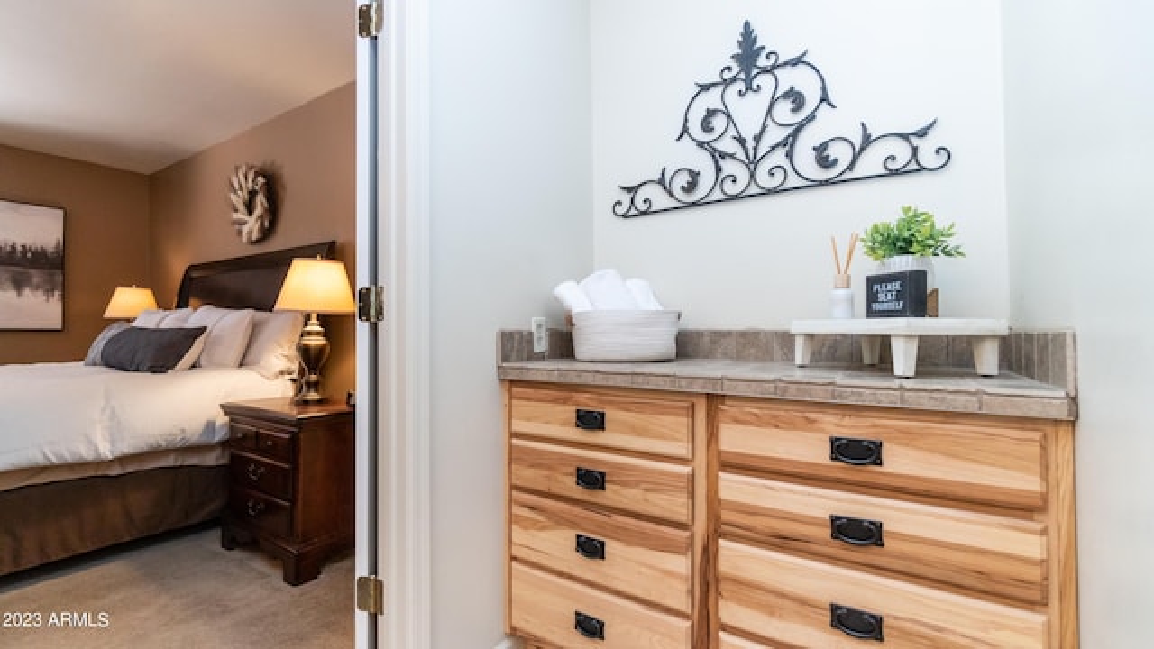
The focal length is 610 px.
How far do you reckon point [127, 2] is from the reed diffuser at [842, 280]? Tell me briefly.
My estimate is 10.4 ft.
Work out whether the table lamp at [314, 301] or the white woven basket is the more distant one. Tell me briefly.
Looks like the table lamp.
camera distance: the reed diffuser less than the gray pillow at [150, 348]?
Yep.
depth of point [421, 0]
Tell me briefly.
Estimated at 5.1 ft.
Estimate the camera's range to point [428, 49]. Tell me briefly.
It's 5.2 ft away.
